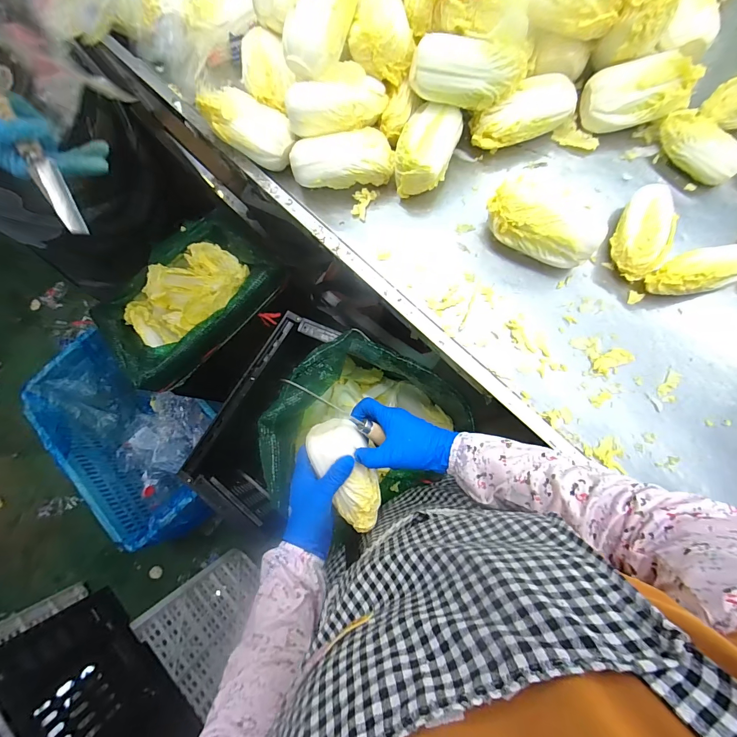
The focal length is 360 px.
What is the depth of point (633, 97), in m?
0.454
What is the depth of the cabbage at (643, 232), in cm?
47.3
